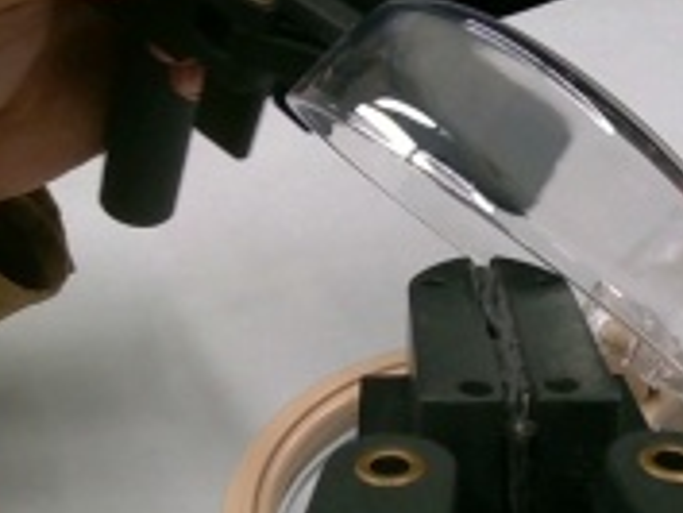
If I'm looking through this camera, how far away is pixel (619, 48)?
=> 517 millimetres
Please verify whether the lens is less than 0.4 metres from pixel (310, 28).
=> Yep
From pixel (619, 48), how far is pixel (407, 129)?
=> 422 millimetres
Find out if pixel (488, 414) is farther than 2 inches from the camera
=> Yep
